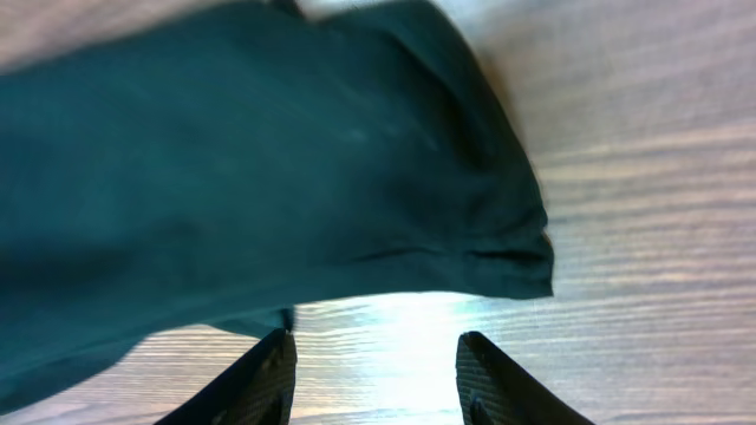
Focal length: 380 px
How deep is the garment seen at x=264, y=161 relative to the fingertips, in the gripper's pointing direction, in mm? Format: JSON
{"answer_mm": 107}
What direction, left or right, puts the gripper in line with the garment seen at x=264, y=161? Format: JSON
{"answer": "left"}
